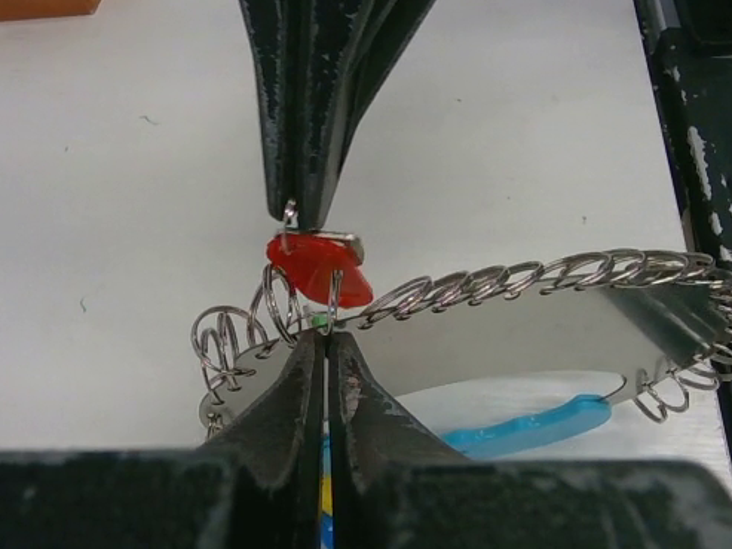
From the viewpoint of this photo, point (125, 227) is 12.9 in away.
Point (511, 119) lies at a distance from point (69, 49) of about 13.0 in.
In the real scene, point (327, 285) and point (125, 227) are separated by 9.0 in, point to point.
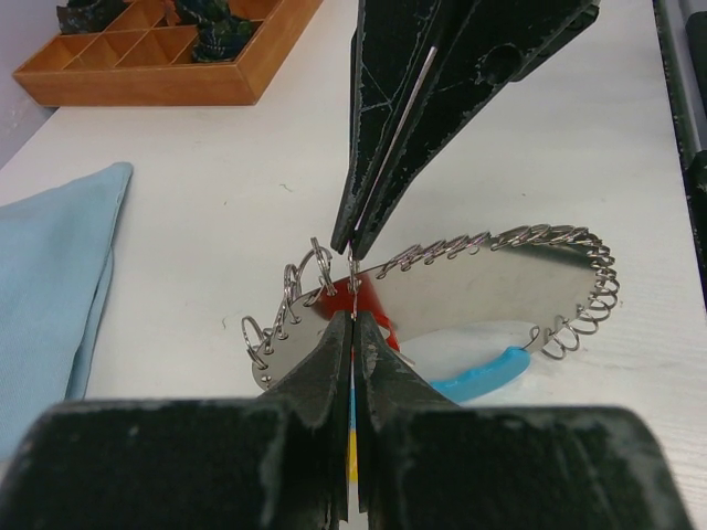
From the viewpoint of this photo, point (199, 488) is 1.2 in away.
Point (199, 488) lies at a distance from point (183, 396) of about 11.5 in.
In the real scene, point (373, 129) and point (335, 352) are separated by 2.3 in, point to point.
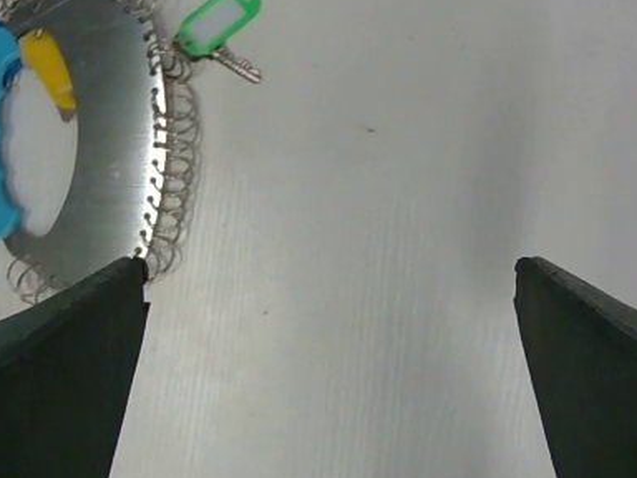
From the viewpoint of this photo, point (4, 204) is 14.1 in away.
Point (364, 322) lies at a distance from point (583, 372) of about 8.9 in.
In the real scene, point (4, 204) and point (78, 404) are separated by 11.1 in, point to point.
